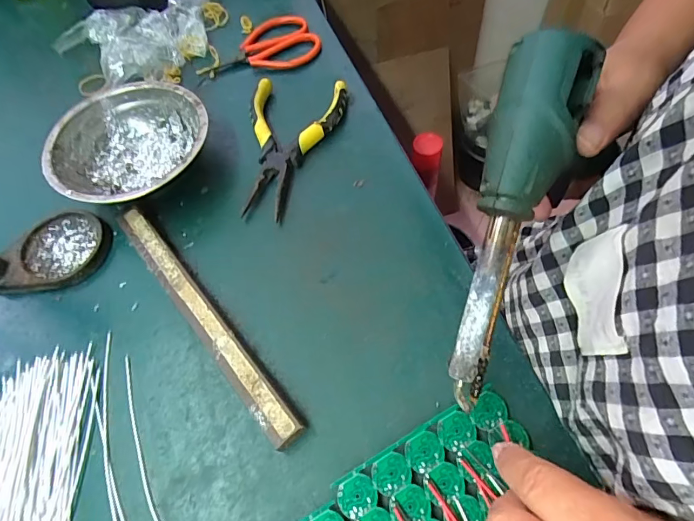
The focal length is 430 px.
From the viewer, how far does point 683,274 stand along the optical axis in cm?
16.0

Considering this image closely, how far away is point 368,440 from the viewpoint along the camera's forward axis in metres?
0.256

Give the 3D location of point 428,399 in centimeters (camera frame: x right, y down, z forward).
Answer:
(5.0, 8.5, 26.5)

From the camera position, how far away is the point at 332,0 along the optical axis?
2.585 feet

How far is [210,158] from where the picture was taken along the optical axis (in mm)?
378

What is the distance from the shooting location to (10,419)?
0.273 m

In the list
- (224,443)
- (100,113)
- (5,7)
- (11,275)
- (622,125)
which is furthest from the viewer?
(5,7)

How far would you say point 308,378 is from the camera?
0.913 ft

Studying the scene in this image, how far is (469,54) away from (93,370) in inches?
37.95

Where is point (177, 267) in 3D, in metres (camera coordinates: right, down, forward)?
(-0.121, 0.005, 0.309)

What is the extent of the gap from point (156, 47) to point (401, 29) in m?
0.578

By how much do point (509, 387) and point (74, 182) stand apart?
1.163 feet

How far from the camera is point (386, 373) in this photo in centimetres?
27.5

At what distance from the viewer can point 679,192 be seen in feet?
0.556

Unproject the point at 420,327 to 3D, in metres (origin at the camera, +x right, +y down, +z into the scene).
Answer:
(0.050, 0.045, 0.293)

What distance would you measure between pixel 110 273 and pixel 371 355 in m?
0.207

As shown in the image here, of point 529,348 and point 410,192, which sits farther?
point 410,192

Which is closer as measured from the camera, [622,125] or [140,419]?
[622,125]

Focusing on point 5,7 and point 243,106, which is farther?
point 5,7

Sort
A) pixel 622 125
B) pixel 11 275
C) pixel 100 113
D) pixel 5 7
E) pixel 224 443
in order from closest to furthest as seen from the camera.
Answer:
pixel 622 125 < pixel 224 443 < pixel 11 275 < pixel 100 113 < pixel 5 7

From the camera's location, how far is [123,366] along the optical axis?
0.291m

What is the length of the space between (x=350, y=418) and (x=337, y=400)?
0.045 feet

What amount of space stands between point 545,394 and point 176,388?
233 mm
